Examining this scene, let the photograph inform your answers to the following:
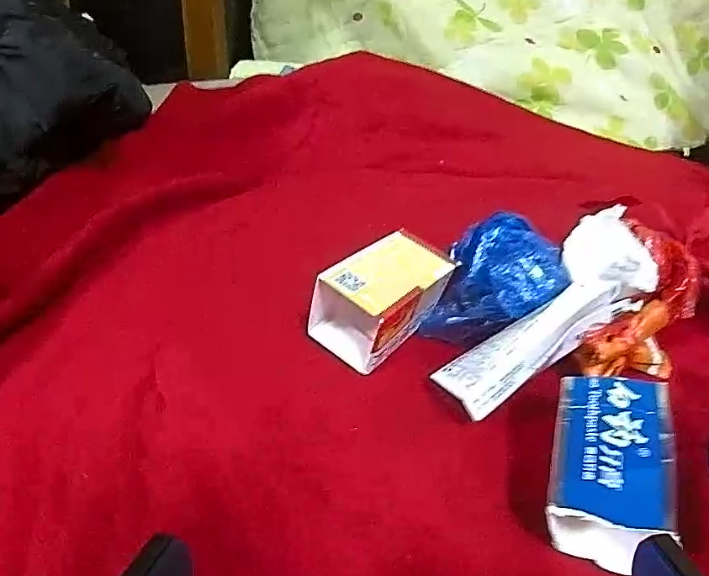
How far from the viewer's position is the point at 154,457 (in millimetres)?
246

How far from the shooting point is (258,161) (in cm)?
56.6

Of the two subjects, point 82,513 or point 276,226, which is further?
point 276,226

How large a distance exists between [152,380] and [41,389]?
8.6cm

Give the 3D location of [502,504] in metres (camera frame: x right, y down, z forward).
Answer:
(0.067, 0.098, 0.213)

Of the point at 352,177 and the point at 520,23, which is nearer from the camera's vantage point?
the point at 352,177

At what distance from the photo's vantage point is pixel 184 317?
0.345 metres

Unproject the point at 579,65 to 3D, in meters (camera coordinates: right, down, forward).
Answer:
(0.389, -0.426, 0.817)

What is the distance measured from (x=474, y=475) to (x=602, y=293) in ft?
0.389

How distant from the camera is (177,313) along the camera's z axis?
350mm

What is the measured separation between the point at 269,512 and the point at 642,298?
238mm

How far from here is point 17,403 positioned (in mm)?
284

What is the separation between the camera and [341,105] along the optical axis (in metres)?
0.622

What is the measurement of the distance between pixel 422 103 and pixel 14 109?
48.4cm

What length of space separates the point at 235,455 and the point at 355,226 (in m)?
0.249

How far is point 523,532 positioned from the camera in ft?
0.656

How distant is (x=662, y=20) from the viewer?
2.597 feet

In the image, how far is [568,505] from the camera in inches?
7.00

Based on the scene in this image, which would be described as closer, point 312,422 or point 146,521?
point 146,521

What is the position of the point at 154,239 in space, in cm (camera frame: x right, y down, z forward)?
(-18.2, -5.0, 44.8)

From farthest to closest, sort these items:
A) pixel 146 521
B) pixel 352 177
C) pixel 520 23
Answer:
pixel 520 23 → pixel 352 177 → pixel 146 521

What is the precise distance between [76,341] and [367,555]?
0.257 metres

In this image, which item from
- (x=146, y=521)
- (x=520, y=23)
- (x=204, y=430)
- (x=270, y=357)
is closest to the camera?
(x=146, y=521)
